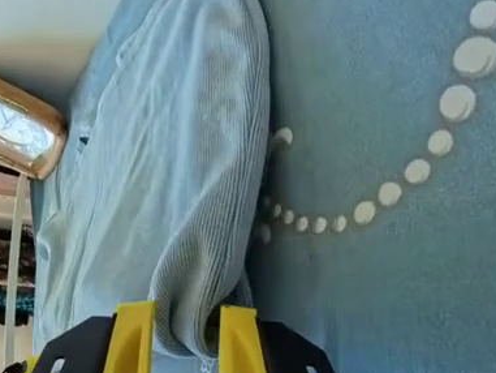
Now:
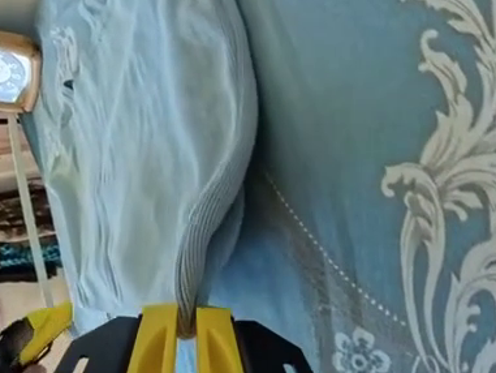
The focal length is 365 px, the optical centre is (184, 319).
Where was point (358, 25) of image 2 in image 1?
out of view
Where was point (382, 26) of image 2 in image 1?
out of view
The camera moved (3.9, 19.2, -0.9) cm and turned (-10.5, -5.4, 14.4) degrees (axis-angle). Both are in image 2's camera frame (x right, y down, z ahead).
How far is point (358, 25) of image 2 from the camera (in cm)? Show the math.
Same point in image 1: out of view, so can't triangulate
Depth by eye ≈ 14.2 cm
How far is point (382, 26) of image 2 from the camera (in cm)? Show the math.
Same point in image 1: out of view, so can't triangulate
Depth by eye ≈ 13.1 cm
